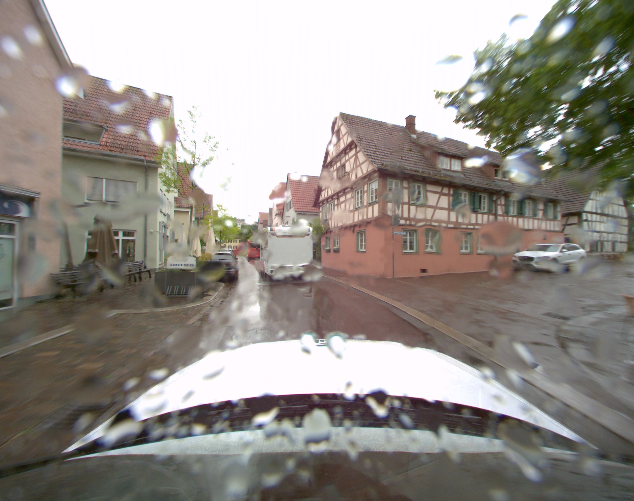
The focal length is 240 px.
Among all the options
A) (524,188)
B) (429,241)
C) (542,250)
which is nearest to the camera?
(429,241)

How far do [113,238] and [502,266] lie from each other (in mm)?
20681

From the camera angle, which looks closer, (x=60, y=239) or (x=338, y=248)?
(x=60, y=239)

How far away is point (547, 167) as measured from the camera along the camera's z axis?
508 cm

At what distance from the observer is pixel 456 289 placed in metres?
8.61

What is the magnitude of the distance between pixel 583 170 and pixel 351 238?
434 inches

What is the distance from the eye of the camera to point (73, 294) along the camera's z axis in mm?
7213

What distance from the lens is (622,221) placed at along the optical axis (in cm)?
2306

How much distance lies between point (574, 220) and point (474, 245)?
13.8m

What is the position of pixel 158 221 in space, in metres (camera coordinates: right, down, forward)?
(-10.11, -1.69, 14.69)

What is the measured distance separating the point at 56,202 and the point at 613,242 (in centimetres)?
3828

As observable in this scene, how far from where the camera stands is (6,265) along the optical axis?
5953 mm

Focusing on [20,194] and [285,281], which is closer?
[20,194]

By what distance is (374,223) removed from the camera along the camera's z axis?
1295 centimetres

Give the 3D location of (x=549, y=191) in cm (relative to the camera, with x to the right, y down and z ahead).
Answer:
(1730, -429, 1796)

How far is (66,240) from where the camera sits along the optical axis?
743cm

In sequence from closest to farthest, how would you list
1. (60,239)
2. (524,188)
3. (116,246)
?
(60,239) < (116,246) < (524,188)

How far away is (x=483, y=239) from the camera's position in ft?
49.5

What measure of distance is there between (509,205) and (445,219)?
5.72 m

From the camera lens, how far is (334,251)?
57.8 feet

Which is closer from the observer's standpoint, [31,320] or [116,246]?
[31,320]

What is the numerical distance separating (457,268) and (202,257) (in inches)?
526

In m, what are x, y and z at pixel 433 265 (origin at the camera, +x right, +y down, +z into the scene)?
(6.20, 0.90, 13.13)
